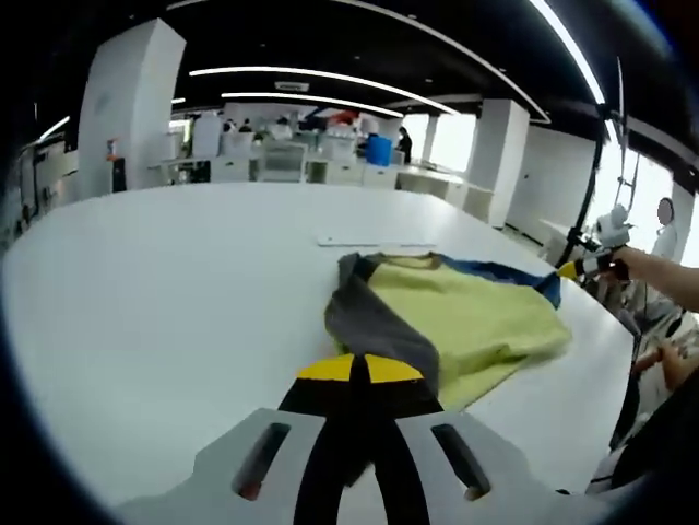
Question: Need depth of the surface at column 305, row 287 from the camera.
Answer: 33.2 centimeters.

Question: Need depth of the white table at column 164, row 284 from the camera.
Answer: 26.4 centimeters.

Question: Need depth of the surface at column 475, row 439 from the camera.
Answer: 4.5 centimeters.

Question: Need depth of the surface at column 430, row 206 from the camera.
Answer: 96.6 centimeters.

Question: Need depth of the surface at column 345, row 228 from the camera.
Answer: 56.1 centimeters.

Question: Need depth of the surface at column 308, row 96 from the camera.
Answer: 493.8 centimeters.

